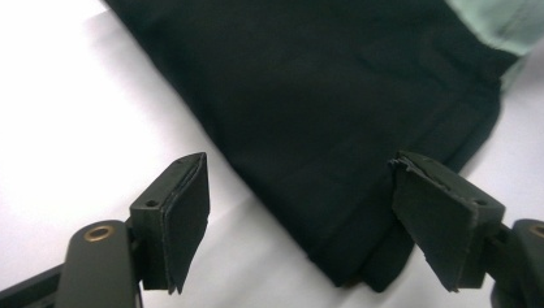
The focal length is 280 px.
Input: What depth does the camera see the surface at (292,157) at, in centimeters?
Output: The surface at (292,157) sits about 11.9 centimeters away.
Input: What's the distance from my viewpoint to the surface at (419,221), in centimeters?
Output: 8.2 centimeters.
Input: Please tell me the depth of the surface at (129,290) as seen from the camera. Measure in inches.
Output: Close to 1.9 inches.
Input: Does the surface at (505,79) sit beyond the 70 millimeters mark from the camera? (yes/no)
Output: yes
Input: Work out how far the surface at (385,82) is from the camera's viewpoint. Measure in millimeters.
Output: Somewhere near 159 millimeters.
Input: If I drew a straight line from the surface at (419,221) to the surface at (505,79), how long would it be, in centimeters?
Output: Close to 14.4 centimeters.
